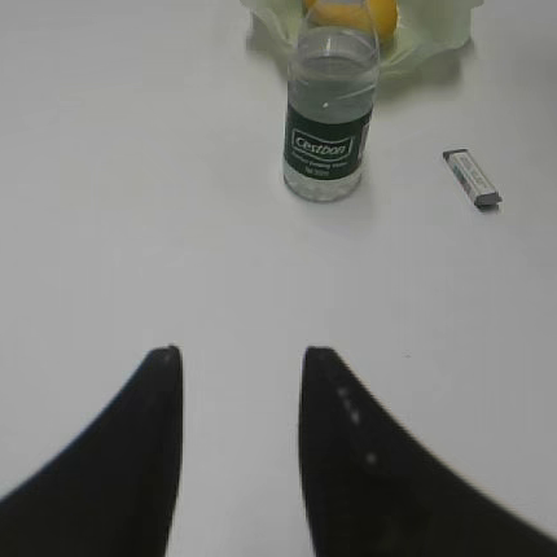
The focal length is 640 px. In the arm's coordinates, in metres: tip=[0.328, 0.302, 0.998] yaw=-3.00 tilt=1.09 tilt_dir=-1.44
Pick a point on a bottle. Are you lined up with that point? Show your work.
Bottle: at (333, 92)
Spot straight below the gripper: below the image
Gap right in the image ≈ 0.067 m
Gap up in the image ≈ 0.275 m
Image right, in the arm's axes = (cos(yaw), sin(yaw)) = (cos(-3.00), sin(-3.00)) = (-0.990, -0.141)
Image up, in the arm's axes = (-sin(yaw), cos(yaw)) = (0.141, -0.990)
Move = gap right * image right + gap up * image up = 0.067 * (-0.990, -0.141) + 0.275 * (0.141, -0.990) = (-0.028, -0.282) m
New position = tip + move = (0.328, 0.302) + (-0.028, -0.282) = (0.300, 0.020) m
Length of the move = sqrt((-0.028)^2 + (-0.282)^2) = 0.283 m
Lined up (within 0.02 m)? 0.283 >= 0.02, so no
